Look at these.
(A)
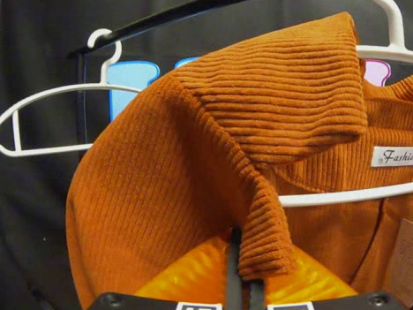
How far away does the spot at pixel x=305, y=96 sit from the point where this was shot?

Around 9.5 centimetres

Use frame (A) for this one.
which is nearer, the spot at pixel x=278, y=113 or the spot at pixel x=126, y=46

The spot at pixel x=278, y=113

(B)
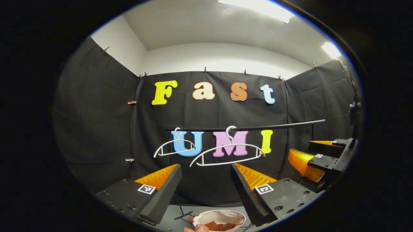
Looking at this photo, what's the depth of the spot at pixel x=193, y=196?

Around 83.9 centimetres

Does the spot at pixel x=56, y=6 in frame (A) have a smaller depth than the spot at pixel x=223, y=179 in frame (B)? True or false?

True

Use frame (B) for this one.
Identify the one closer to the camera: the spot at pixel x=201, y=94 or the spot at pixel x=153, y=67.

The spot at pixel x=201, y=94

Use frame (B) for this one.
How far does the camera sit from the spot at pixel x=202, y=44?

Around 156.4 centimetres

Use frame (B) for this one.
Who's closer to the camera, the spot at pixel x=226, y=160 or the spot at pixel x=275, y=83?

The spot at pixel x=226, y=160

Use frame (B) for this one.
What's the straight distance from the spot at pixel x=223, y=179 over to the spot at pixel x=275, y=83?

Around 146.1 centimetres

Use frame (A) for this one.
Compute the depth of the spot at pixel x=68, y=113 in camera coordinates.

Around 75.8 centimetres

